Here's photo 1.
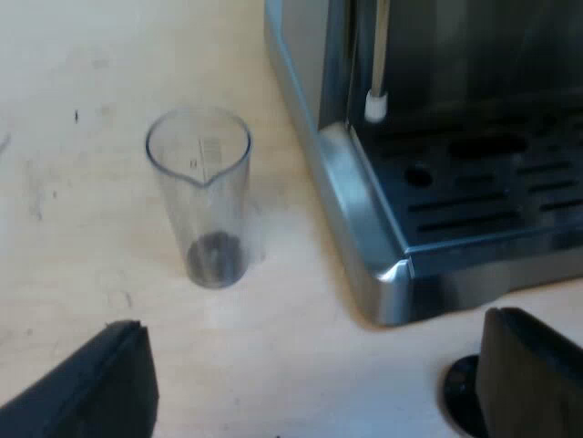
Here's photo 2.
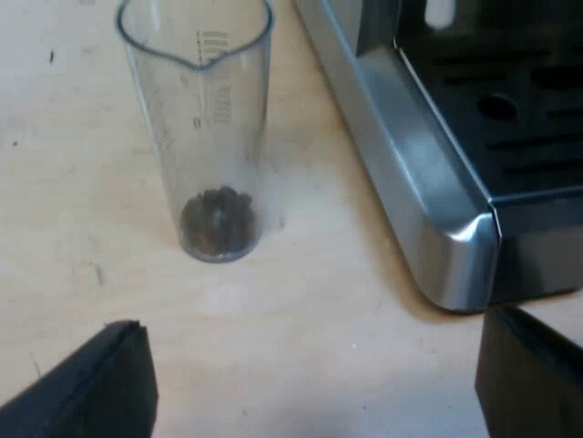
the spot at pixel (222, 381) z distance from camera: 224 millimetres
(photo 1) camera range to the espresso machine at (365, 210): 327 millimetres
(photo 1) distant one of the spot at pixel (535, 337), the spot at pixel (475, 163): The spot at pixel (475, 163)
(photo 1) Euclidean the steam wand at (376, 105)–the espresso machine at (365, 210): 63 millimetres
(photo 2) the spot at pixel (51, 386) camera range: 88 millimetres
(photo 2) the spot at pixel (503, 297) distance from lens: 236 millimetres
